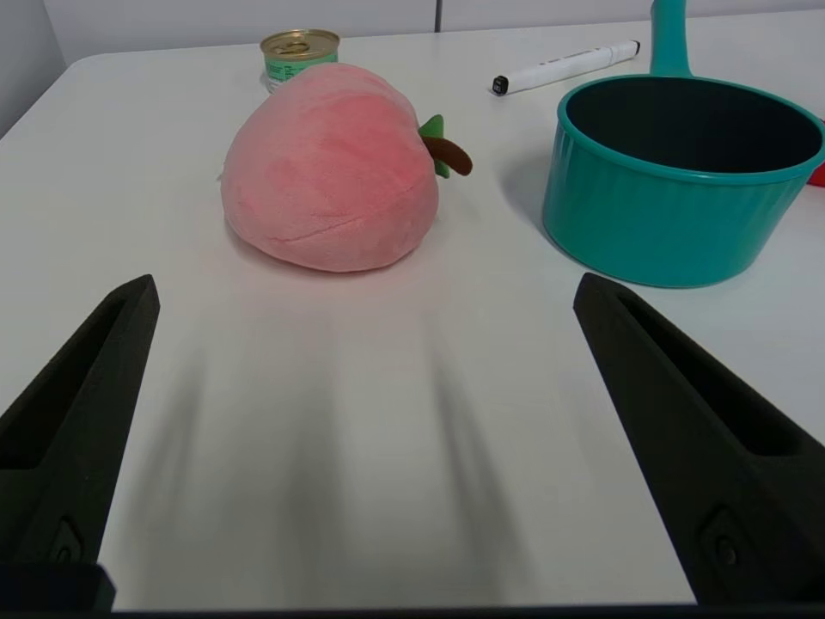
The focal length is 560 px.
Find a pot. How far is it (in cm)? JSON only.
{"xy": [685, 181], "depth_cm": 22.2}
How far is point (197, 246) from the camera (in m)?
0.308
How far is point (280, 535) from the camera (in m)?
0.182
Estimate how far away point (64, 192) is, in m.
0.361
